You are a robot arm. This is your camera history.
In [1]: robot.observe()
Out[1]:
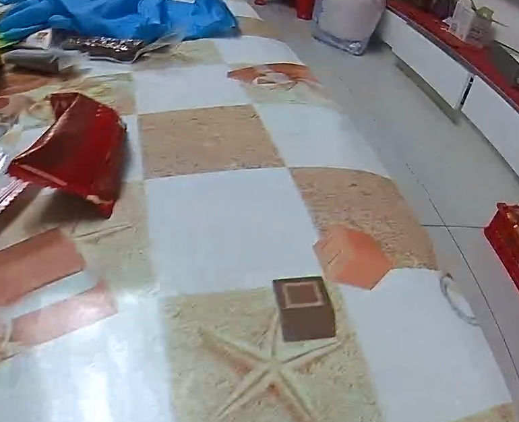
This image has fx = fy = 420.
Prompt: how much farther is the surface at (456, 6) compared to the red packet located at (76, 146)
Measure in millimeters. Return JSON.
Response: {"value_mm": 1446}

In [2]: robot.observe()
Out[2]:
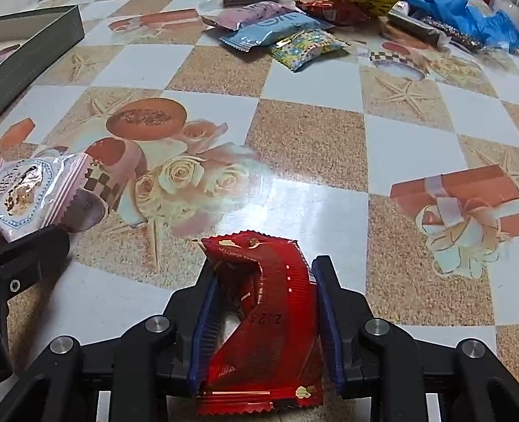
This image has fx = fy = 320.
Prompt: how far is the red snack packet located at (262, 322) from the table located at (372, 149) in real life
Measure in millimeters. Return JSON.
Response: {"value_mm": 118}

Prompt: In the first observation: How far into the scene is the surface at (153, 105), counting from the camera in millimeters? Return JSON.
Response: {"value_mm": 230}

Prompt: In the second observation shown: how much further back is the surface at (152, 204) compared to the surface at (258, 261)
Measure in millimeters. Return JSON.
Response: {"value_mm": 49}

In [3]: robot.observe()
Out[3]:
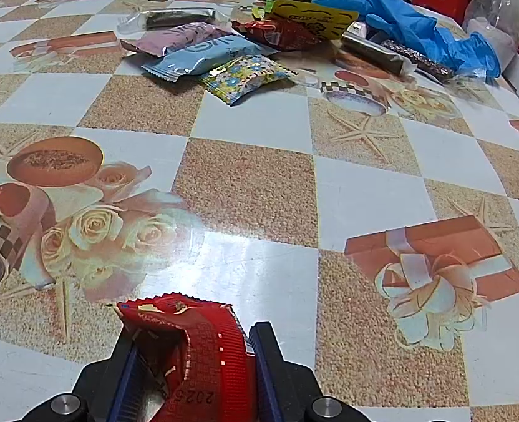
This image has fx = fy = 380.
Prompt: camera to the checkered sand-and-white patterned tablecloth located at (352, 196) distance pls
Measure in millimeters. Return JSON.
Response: {"value_mm": 183}

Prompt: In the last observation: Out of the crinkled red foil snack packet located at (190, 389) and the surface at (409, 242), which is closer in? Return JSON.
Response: {"value": "crinkled red foil snack packet located at (190, 389)"}

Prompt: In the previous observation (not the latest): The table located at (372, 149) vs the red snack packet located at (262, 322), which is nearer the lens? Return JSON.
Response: {"value": "red snack packet"}

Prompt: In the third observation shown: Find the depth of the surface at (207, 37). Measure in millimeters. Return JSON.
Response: {"value_mm": 267}

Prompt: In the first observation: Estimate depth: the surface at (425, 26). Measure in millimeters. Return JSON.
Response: {"value_mm": 1619}

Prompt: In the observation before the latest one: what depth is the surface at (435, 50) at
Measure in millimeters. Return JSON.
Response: {"value_mm": 244}

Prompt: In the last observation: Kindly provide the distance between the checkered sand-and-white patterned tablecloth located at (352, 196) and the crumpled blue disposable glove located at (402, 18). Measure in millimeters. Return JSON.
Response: {"value_mm": 242}

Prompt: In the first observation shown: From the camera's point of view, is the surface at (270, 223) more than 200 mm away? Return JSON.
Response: {"value": false}

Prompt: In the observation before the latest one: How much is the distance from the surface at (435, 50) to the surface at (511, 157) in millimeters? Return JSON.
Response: {"value_mm": 139}

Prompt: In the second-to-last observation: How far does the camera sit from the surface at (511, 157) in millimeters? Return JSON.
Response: {"value_mm": 167}

